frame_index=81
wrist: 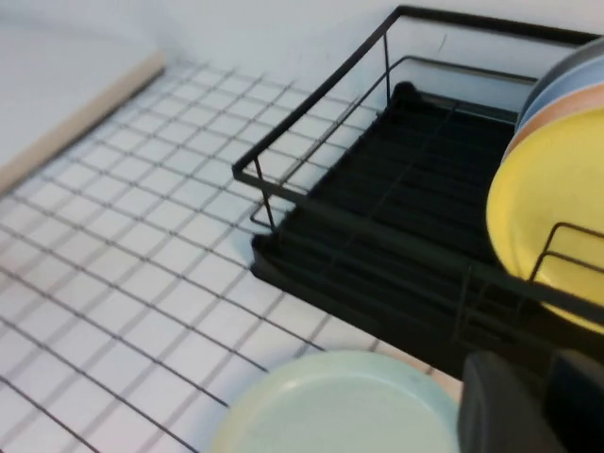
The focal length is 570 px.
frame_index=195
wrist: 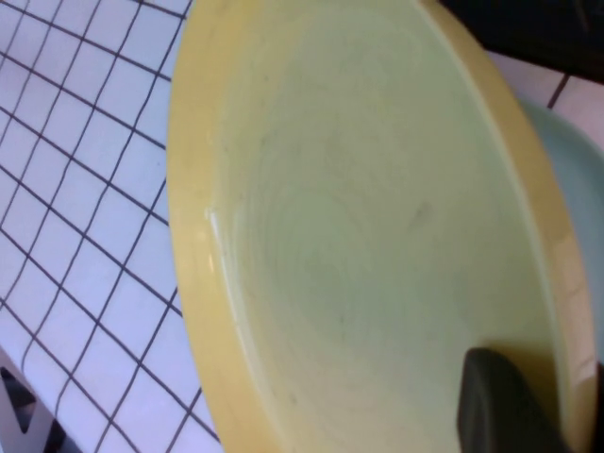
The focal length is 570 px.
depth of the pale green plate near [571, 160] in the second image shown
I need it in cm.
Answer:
24.1
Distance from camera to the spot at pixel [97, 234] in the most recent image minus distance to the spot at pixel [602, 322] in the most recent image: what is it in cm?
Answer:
16.8
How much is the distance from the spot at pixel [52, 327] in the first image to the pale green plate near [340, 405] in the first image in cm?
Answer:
26.5
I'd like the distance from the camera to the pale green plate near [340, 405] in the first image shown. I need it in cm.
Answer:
42.7
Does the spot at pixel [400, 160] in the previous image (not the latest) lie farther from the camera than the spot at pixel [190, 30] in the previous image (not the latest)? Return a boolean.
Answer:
False
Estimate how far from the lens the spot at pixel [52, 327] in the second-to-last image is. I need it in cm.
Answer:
50.9
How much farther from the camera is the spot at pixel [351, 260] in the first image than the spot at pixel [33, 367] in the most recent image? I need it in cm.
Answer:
9.9
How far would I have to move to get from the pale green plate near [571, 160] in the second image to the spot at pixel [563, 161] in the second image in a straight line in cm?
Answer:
0.3
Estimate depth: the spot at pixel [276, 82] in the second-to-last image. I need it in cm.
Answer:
74.8
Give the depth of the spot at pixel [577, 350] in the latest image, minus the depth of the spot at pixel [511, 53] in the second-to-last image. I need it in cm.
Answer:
-48.9
